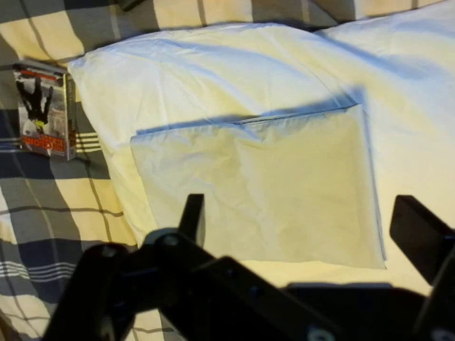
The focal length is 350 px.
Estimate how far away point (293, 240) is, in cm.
54.8
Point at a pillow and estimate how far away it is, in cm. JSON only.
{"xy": [277, 168], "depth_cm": 50.0}
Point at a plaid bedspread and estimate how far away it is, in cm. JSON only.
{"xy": [37, 202], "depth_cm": 76.8}
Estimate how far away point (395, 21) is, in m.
0.456
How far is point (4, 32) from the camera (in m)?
0.628
